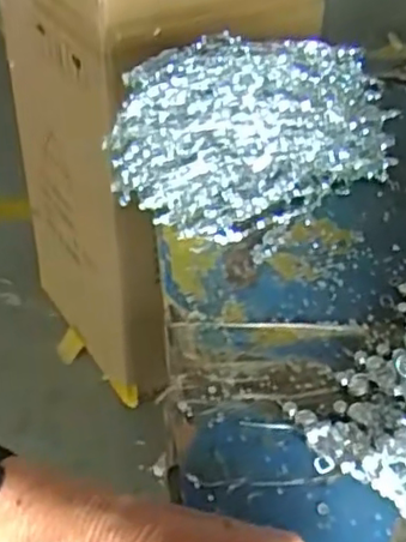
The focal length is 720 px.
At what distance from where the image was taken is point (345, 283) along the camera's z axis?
19.02 inches

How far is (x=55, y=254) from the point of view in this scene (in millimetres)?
1330

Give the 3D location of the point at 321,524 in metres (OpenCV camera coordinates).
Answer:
(0.057, 0.121, 0.353)

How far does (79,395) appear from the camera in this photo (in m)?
1.297

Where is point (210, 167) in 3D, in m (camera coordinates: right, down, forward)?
(0.005, -0.075, 0.516)

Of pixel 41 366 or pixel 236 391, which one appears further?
pixel 41 366

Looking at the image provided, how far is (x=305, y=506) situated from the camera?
0.359 metres

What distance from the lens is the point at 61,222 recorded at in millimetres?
1283

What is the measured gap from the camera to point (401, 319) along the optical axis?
0.449m

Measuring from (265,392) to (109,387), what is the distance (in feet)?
2.920

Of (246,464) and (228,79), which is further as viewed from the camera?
(228,79)

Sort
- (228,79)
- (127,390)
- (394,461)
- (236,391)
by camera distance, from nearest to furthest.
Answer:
1. (394,461)
2. (236,391)
3. (228,79)
4. (127,390)

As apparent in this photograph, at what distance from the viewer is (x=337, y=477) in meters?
0.369

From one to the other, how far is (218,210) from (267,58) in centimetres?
12.9

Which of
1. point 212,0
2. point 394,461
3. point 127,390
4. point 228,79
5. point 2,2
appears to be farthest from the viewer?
point 127,390

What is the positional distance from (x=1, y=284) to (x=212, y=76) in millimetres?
1030

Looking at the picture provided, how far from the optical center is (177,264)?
49.0 cm

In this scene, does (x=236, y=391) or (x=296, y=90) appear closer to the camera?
(x=236, y=391)

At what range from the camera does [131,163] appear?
0.545m

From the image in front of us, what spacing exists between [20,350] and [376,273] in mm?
1019

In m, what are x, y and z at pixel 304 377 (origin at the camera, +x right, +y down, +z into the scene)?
(0.059, 0.061, 0.423)

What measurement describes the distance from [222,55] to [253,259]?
0.168 m

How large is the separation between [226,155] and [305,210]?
0.235 feet
